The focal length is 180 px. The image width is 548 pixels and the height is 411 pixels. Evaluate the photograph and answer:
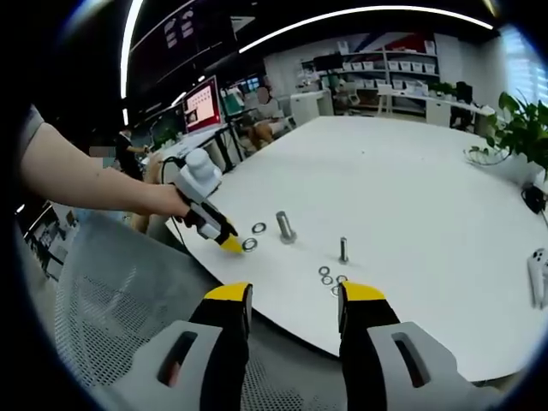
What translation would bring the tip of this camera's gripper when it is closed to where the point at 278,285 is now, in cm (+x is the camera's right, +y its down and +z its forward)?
(-2.7, 8.2, 15.8)

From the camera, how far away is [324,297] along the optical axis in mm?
250

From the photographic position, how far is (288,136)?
93.9cm

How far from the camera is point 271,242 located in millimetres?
368

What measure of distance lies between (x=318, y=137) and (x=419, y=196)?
22.87 inches

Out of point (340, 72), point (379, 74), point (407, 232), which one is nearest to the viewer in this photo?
point (407, 232)

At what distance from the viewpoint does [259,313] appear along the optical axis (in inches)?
9.80

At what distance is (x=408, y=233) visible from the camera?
0.295m

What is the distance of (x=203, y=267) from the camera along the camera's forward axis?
363mm

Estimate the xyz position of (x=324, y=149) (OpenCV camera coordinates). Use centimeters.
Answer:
(14.4, -22.2, 69.4)

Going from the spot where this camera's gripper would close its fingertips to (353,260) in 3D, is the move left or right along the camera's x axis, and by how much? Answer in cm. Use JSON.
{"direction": "right", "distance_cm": 10.1}

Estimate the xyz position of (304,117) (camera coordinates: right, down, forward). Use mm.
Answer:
(325, -1731, 3307)

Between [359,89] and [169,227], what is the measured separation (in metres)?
5.465

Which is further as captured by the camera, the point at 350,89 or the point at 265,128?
the point at 350,89

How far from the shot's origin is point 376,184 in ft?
1.435

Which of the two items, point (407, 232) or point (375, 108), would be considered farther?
point (375, 108)

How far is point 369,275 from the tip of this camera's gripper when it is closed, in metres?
0.187

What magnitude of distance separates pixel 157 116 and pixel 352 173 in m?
5.817

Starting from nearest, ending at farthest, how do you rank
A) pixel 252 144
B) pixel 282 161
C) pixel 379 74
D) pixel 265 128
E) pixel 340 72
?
pixel 282 161 → pixel 265 128 → pixel 252 144 → pixel 379 74 → pixel 340 72

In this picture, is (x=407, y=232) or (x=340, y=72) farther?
(x=340, y=72)

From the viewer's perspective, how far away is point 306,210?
42.3 centimetres

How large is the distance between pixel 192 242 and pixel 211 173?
0.256m

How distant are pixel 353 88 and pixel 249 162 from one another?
4.447 m

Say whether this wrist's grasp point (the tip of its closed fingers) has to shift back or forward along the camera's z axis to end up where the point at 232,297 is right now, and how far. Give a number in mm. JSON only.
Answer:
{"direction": "back", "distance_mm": 43}

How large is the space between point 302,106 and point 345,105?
130.6 centimetres

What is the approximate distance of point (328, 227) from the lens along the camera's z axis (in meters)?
0.364

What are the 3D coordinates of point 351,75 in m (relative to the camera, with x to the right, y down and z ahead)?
(1.832, -3.728, 4.027)
